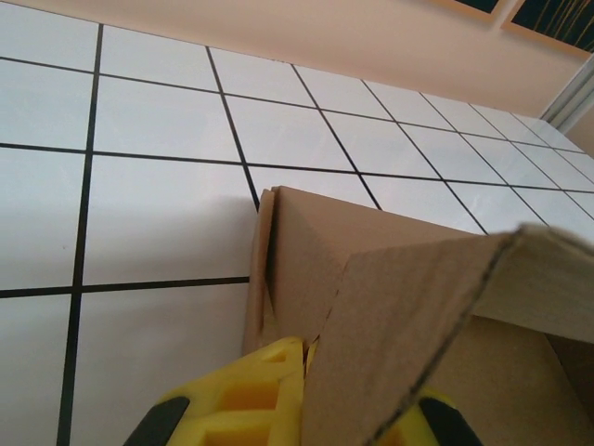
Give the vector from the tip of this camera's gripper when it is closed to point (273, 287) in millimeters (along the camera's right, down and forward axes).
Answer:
(-12, -3, 89)

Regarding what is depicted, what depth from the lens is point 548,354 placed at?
0.729ft

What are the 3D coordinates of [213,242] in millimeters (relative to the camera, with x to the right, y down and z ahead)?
(-46, 10, 207)

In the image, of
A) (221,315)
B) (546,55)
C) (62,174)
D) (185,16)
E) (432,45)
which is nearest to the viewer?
(221,315)

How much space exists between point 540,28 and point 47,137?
25.59 inches

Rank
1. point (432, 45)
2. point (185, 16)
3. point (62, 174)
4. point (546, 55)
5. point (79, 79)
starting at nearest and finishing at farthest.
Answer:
point (62, 174), point (79, 79), point (185, 16), point (432, 45), point (546, 55)

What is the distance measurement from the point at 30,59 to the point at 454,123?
1.496 ft

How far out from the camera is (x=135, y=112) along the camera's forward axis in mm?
267

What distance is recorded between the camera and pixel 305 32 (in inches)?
17.30

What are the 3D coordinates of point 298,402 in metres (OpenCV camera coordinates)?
(0.001, 0.031, 0.063)

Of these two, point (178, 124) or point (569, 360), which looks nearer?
point (569, 360)

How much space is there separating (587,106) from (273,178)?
0.666 metres

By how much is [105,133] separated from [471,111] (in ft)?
1.623

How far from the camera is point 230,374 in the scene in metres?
0.073

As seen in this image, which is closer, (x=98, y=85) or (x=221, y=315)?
(x=221, y=315)

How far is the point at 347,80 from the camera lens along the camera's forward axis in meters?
0.454

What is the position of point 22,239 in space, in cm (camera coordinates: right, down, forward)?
(-12.8, 0.7, 17.1)

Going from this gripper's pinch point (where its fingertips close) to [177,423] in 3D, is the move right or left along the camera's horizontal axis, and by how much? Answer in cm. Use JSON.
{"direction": "left", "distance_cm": 2.0}

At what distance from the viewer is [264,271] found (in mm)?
196

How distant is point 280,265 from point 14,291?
11.4cm

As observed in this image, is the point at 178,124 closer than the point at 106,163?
No

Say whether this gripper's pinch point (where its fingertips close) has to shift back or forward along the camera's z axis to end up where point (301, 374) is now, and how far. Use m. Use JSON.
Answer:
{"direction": "back", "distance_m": 0.021}

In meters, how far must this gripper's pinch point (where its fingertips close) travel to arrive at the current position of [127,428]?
0.085

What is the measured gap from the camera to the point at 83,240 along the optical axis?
181 millimetres

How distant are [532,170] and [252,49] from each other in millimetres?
374

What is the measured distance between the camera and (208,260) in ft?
0.649

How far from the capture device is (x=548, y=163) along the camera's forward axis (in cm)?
49.3
